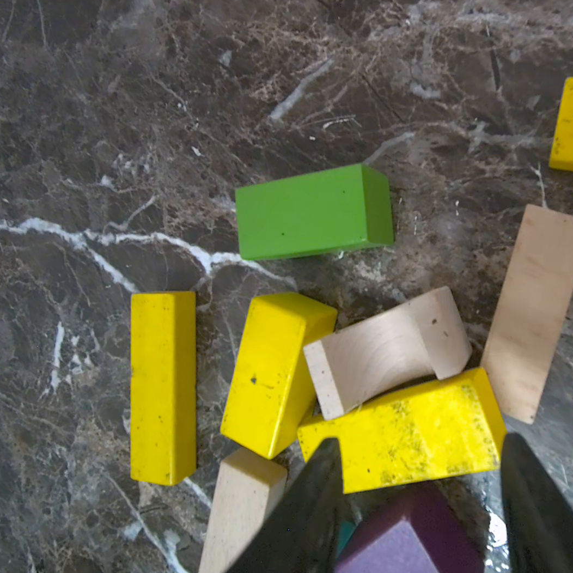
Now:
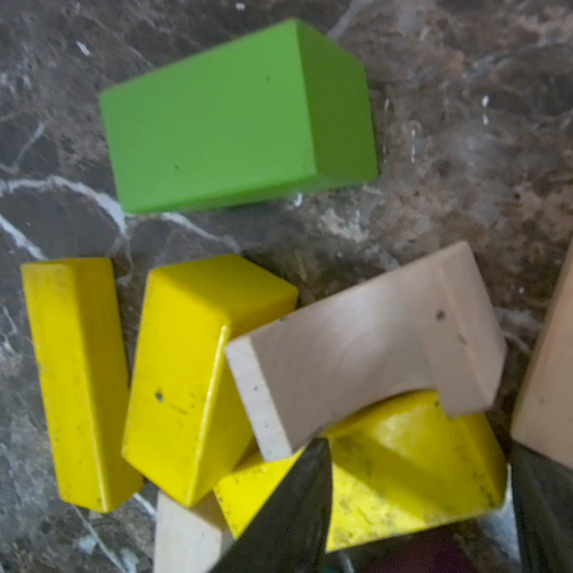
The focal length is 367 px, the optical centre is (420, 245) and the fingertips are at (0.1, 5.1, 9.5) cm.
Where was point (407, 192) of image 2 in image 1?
[411, 252]
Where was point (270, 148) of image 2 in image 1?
[342, 227]
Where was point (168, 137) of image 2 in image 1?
[279, 217]
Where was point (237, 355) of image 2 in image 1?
[312, 351]
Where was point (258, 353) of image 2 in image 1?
[326, 349]
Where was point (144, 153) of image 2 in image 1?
[262, 225]
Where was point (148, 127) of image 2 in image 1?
[267, 211]
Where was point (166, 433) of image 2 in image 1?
[257, 405]
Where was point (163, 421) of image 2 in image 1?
[255, 396]
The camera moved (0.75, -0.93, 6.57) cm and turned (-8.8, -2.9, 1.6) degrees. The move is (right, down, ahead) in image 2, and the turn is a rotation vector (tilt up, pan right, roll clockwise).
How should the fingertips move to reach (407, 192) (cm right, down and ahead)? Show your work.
In image 1: (411, 252)
Lens distortion: small
Without the rotation = (411, 252) rotated by (8.8, 2.9, -1.6) degrees = (429, 195)
Shift in x = 429 - 407 = 22 px
Pixels from centre = 429 - 420 = 9 px
Depth = (focal length * move right - pixels from centre * move ahead) / shift = (367 * 0.75 - 9 * 6.57) / 22 = (275.25 - 59.13) / 22 = 216.12 / 22 = 9.8 cm
Right of the camera = (x - centre x) * depth / focal length = (407 - 420) * 9.8 / 367 = -0.3 cm
Down from the camera = (y - centre y) * depth / focal length = (192 - 245) * 9.8 / 367 = -1.4 cm
Offset = (right, down, depth) - fingertips = (-0.3, -1.4, 9.8) - (0.1, 5.1, 9.5) = (-0.4, -6.5, 0.3) cm
Between the fingers? no
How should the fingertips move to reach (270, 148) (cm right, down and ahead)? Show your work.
In image 1: (342, 227)
Lens distortion: small
Without the rotation = (342, 227) rotated by (8.8, 2.9, -1.6) degrees = (359, 172)
Shift in x = 359 - 270 = 89 px
Pixels from centre = 359 - 420 = -61 px
Depth = (focal length * move right - pixels from centre * move ahead) / shift = (367 * 0.75 - (-61) * 6.57) / 89 = (275.25 - (-400.77)) / 89 = 676.02 / 89 = 7.6 cm
Right of the camera = (x - centre x) * depth / focal length = (270 - 420) * 7.6 / 367 = -3.1 cm
Down from the camera = (y - centre y) * depth / focal length = (148 - 245) * 7.6 / 367 = -2.0 cm
Offset = (right, down, depth) - fingertips = (-3.1, -2.0, 7.6) - (0.1, 5.1, 9.5) = (-3.2, -7.1, -1.9) cm
Between the fingers? no
